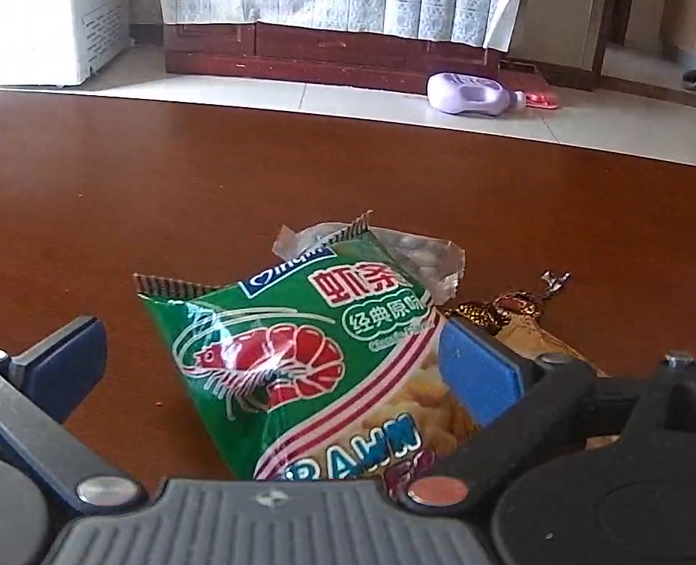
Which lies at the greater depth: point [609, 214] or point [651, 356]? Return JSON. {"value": "point [609, 214]"}
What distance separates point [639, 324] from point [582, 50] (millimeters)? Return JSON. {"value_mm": 2252}
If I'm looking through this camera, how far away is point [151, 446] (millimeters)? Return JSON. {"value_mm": 202}
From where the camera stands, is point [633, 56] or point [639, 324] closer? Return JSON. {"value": "point [639, 324]"}
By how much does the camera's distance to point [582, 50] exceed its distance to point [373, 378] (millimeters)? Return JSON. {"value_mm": 1958}
